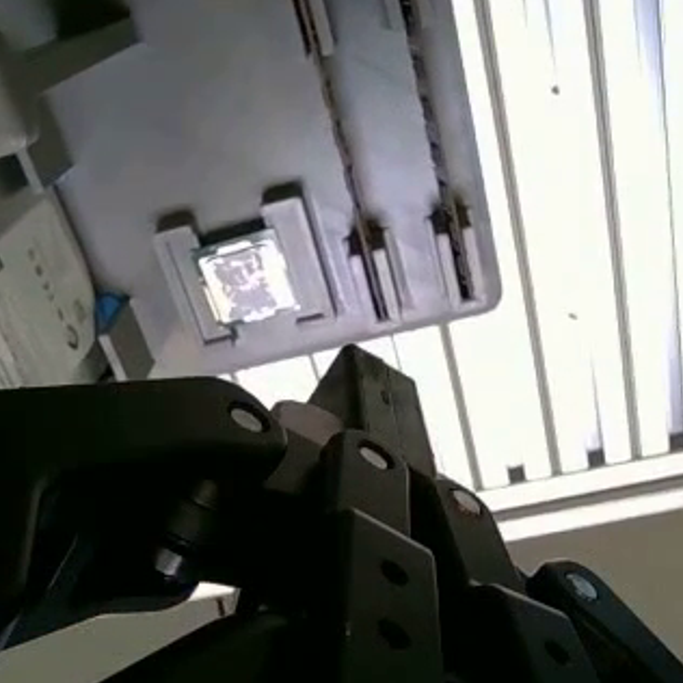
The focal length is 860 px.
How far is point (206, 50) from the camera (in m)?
0.324
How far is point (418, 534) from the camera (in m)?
0.117
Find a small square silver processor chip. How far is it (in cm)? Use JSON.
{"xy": [243, 271], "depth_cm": 35.8}
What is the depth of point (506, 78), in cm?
33.2
